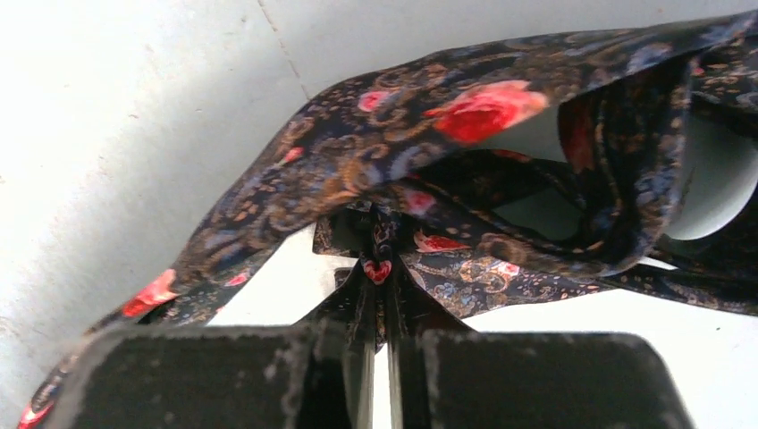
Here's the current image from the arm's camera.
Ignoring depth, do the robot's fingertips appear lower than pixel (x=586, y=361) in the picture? no
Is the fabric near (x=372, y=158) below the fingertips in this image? no
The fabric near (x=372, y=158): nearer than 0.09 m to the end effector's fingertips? yes
